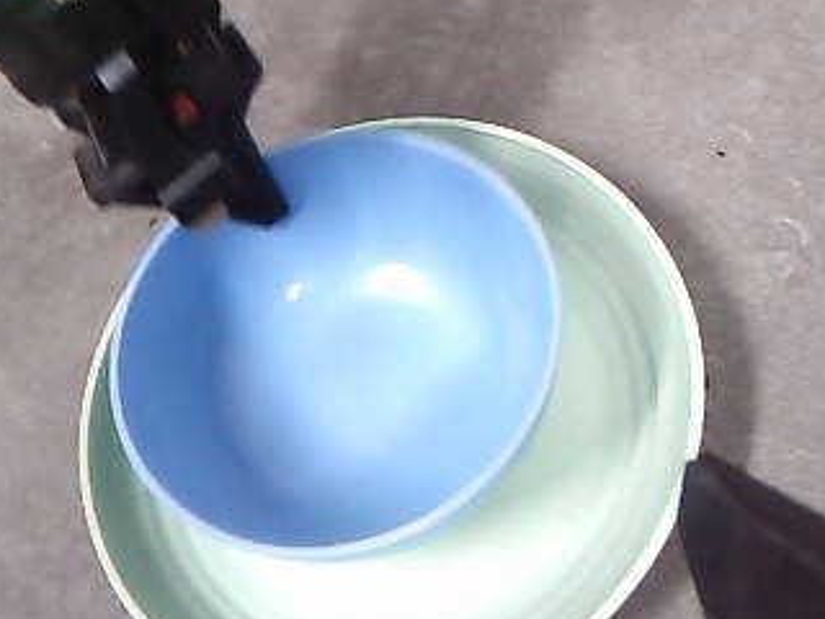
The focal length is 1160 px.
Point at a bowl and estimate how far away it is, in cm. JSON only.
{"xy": [333, 349], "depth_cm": 38.6}
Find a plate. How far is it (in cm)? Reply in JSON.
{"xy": [568, 542], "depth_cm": 33.8}
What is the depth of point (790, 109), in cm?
38.5
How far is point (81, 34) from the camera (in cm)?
29.5
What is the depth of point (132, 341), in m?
0.367
